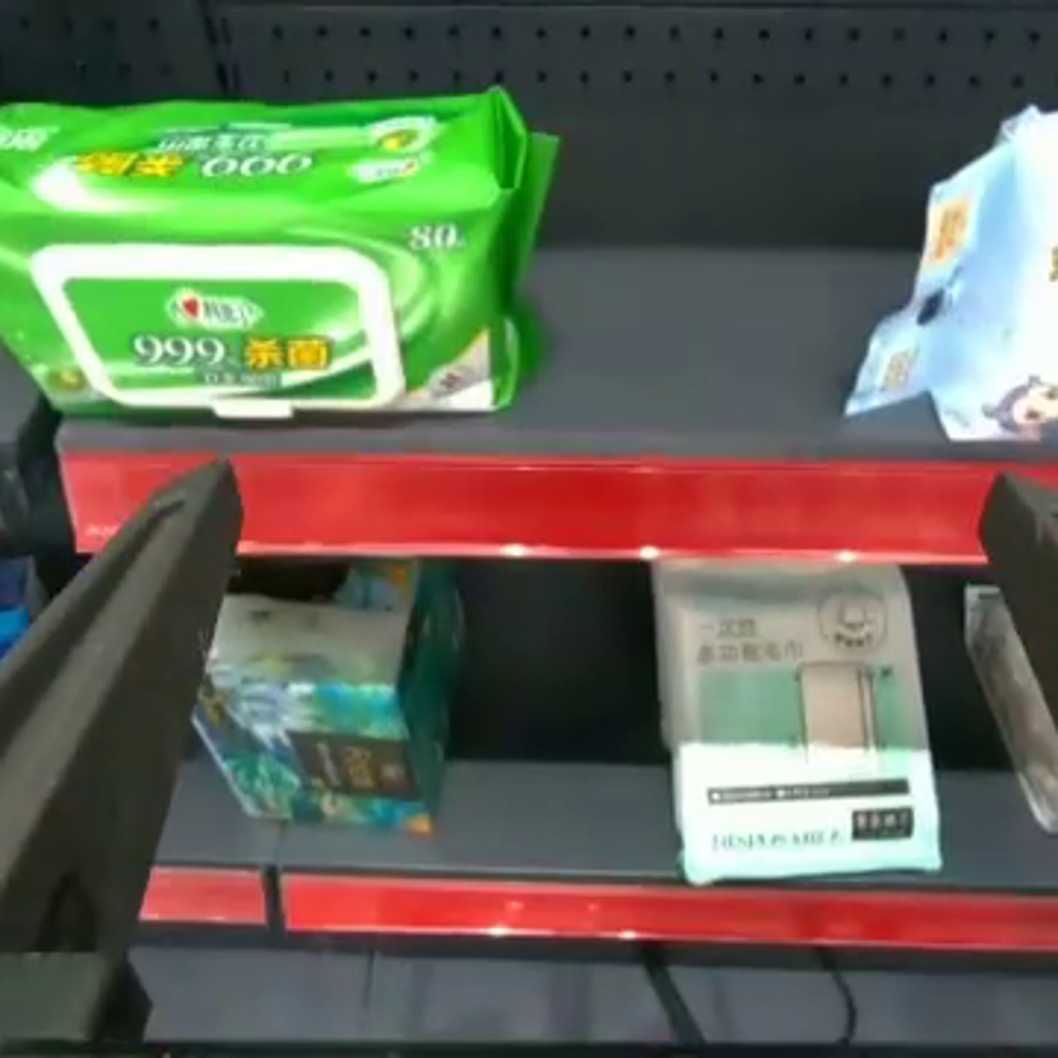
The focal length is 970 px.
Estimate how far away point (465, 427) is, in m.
0.368
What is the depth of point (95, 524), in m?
0.372
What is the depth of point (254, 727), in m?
0.568
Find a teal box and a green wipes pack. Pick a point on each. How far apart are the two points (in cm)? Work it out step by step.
Teal box: at (321, 718), depth ≈ 55.8 cm
Green wipes pack: at (242, 260), depth ≈ 30.4 cm
Difference across the image ≈ 19.3 cm
Depth difference = 55.8 - 30.4 = 25.4 cm
Total distance = sqrt(difference across the image^2 + depth difference^2) = sqrt(19.3^2 + 25.4^2) = 31.9 cm
